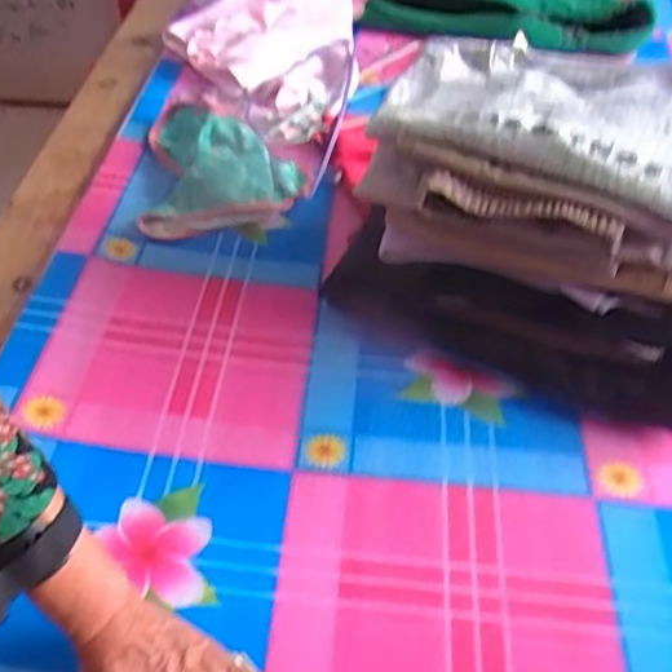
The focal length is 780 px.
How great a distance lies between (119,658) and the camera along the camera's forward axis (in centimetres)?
47.5

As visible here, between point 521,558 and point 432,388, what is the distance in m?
0.186

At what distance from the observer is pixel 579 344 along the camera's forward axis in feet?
2.260

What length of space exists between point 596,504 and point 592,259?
198mm

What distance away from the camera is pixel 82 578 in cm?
47.0

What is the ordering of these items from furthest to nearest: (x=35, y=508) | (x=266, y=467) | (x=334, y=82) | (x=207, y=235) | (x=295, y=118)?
(x=334, y=82), (x=295, y=118), (x=207, y=235), (x=266, y=467), (x=35, y=508)

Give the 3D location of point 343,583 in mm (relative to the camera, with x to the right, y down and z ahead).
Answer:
(5, 185, 570)

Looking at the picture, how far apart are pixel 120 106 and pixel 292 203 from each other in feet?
1.120

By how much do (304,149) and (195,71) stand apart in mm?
240

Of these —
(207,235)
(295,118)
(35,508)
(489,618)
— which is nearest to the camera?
(35,508)

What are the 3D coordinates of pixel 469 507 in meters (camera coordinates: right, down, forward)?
(0.108, 0.139, 0.630)

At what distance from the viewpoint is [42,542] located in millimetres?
447

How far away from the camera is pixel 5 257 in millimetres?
837

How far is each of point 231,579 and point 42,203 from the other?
56.9cm

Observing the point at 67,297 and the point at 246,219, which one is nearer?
the point at 67,297

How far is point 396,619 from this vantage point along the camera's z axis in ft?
1.809

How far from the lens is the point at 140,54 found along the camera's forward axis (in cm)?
130.3

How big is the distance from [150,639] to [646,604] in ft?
1.178

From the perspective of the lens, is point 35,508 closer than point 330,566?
Yes

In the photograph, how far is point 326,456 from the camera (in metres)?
0.662

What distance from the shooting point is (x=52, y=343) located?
28.61 inches

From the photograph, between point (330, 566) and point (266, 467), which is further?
point (266, 467)

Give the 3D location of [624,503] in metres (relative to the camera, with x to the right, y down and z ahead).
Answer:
(0.236, 0.137, 0.640)
